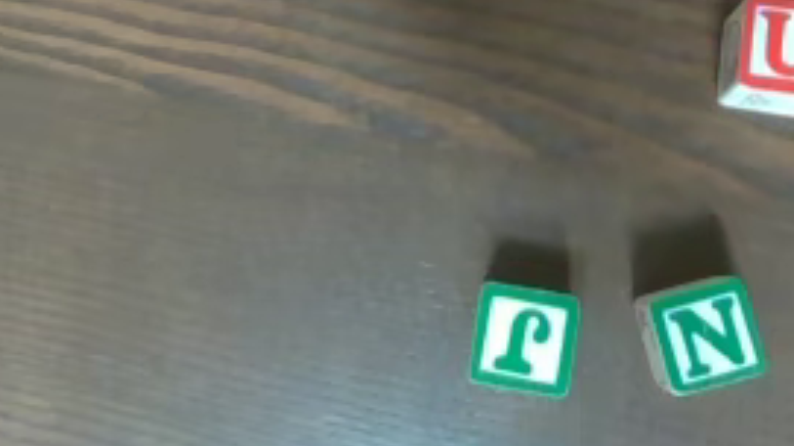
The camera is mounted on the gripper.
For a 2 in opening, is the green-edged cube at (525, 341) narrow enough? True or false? True
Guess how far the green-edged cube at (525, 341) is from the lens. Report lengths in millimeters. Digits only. 286
